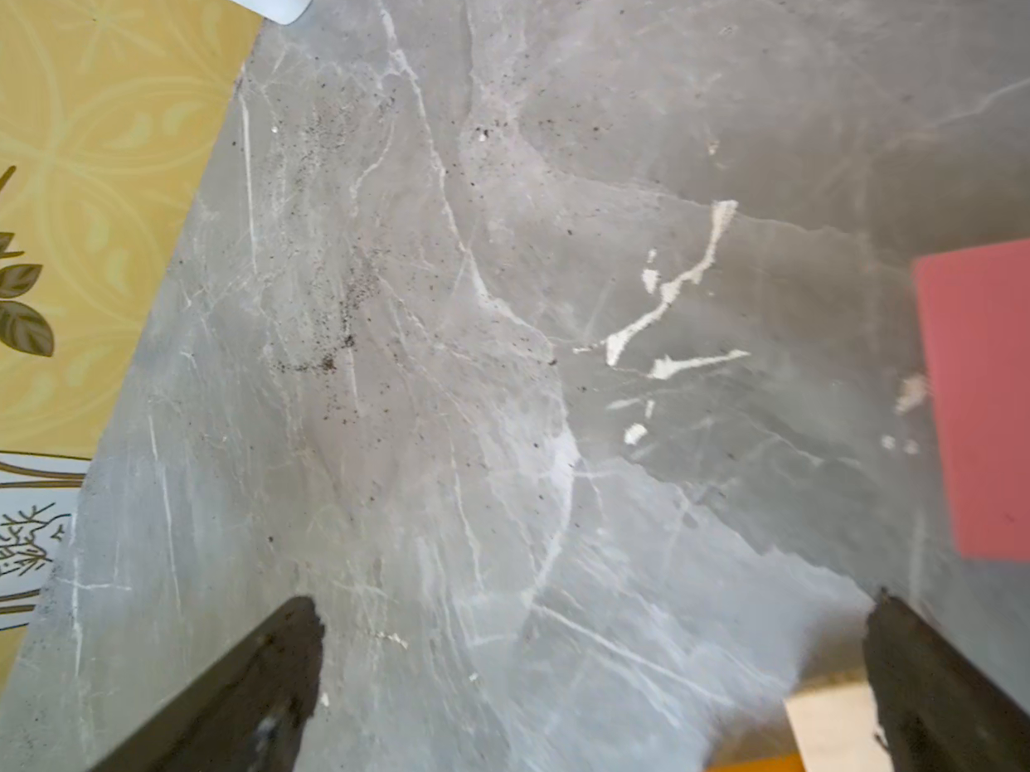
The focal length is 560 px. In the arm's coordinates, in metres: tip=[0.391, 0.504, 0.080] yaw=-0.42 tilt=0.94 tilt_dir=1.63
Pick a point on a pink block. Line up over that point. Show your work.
Pink block: at (1028, 403)
Going straight down, the gripper lands at: (715, 591)
Gap right in the image ≈ 0.072 m
Gap up in the image ≈ 0.039 m
Image right, in the arm's axes = (cos(yaw), sin(yaw)) = (cos(-0.42), sin(-0.42)) = (0.913, -0.408)
Image up, in the arm's axes = (-sin(yaw), cos(yaw)) = (0.408, 0.913)
Move = gap right * image right + gap up * image up = 0.072 * (0.913, -0.408) + 0.039 * (0.408, 0.913) = (0.082, 0.006) m
New position = tip + move = (0.391, 0.504) + (0.082, 0.006) = (0.473, 0.510) m
Distance to move = sqrt(0.082^2 + 0.006^2) = 0.082 m
Lined up before moving (within 0.02 m)? 0.082 >= 0.02, so no
